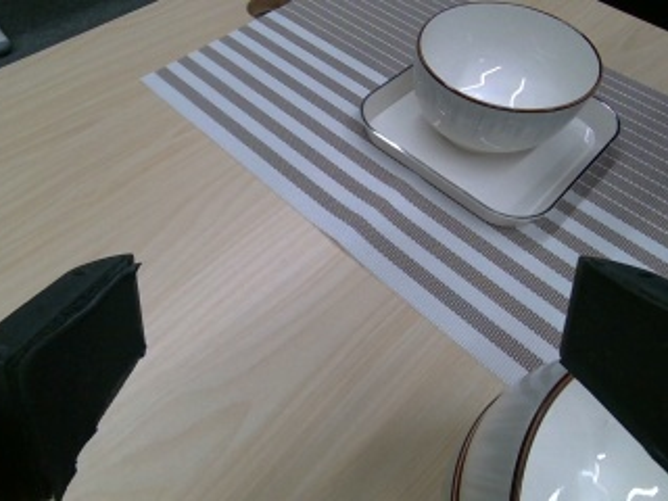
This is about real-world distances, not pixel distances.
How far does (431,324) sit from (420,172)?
0.363ft

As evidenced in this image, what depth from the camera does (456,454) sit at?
9.01 inches

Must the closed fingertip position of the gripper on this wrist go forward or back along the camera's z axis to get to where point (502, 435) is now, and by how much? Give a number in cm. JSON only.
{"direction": "forward", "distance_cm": 3.0}

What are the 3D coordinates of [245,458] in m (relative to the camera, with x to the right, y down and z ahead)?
(-0.044, 0.103, 0.222)

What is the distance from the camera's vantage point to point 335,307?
26.8 cm

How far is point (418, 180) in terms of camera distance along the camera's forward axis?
32.4 centimetres

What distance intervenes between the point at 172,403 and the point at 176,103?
23.8 cm

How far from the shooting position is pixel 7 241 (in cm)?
28.0

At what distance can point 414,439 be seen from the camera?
231 millimetres

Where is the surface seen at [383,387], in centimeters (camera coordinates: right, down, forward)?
(2.6, 7.3, 24.4)

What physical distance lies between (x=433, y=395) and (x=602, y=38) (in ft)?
1.258

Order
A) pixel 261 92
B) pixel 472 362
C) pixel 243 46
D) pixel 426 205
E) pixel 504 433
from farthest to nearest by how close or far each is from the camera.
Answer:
pixel 243 46 > pixel 261 92 > pixel 426 205 > pixel 472 362 > pixel 504 433

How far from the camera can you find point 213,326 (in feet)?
0.845

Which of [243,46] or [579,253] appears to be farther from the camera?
[243,46]

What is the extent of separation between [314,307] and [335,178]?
10.1cm

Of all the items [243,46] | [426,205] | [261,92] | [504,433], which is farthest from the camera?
[243,46]

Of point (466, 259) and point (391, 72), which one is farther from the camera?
point (391, 72)

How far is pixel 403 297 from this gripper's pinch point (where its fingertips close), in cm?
16.6

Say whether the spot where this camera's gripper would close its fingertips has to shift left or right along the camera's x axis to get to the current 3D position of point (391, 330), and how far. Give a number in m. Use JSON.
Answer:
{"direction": "right", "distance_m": 0.029}

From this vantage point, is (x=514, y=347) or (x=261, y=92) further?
(x=261, y=92)

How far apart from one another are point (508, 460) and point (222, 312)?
0.175 meters

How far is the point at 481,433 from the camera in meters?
0.159

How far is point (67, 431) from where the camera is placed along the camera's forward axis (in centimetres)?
6.6

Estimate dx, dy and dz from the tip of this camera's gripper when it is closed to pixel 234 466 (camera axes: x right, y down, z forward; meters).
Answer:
(-0.052, 0.099, 0.106)

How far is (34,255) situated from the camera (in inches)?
10.84

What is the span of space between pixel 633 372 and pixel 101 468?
0.230 meters

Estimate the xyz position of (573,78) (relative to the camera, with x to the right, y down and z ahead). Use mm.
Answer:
(156, -113, 303)
